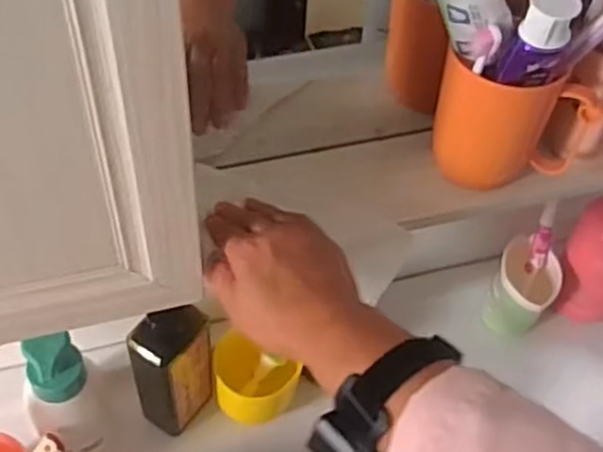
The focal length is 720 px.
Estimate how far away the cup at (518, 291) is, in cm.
75.5
